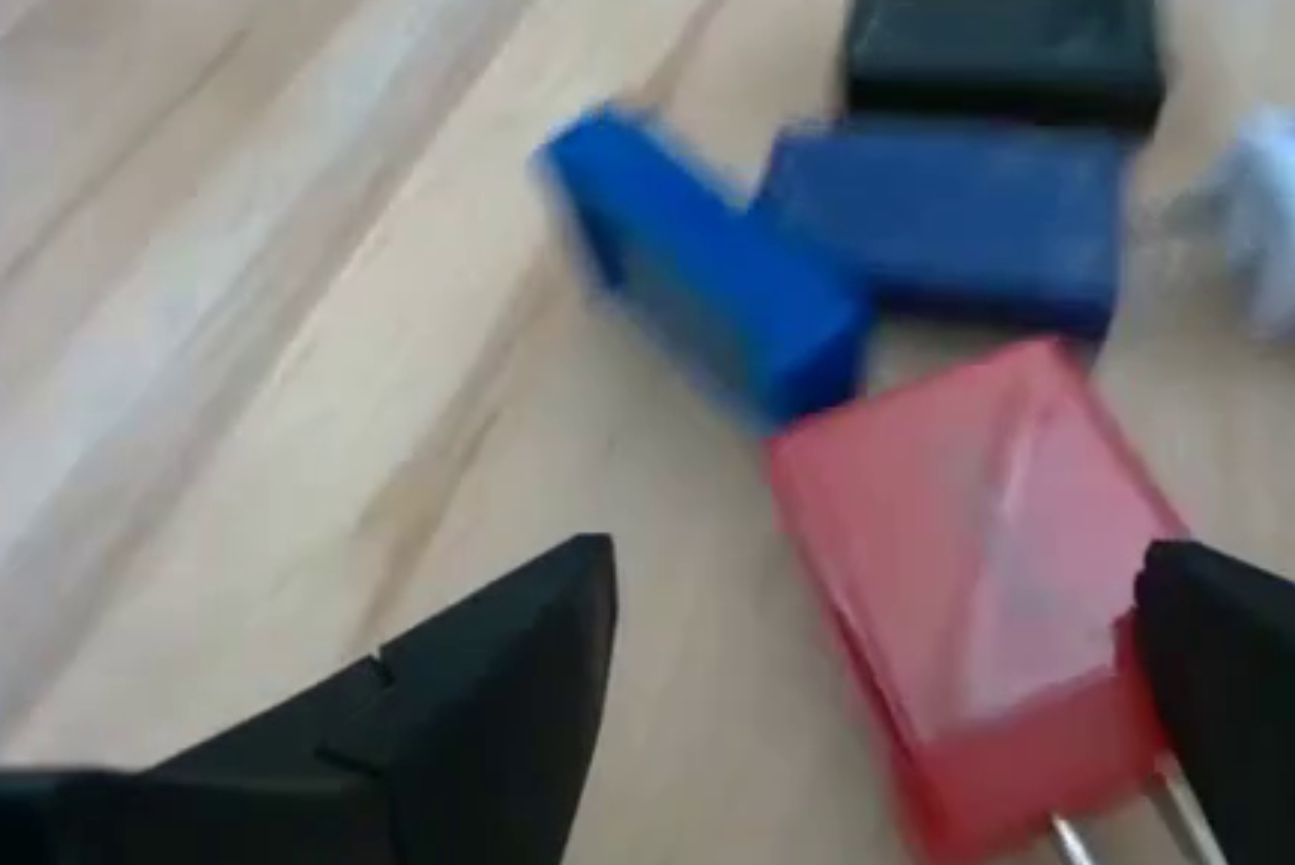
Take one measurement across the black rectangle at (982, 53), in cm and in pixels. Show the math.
Real span ≈ 5.9 cm
Endpoints: (841, 53), (1161, 53)
Span in pixels = 1161 - 841 = 320 px
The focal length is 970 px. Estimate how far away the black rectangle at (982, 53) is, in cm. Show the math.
Distance from the camera = focal length · real span / span in pixels = 970 · 5.9 / 320 = 17.9 cm
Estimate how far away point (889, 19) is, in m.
0.19
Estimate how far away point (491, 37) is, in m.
0.23
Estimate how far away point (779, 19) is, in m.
0.22
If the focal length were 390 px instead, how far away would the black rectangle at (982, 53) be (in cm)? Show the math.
Distance from the camera = focal length · real span / span in pixels = 390 · 5.9 / 320 = 7.2 cm
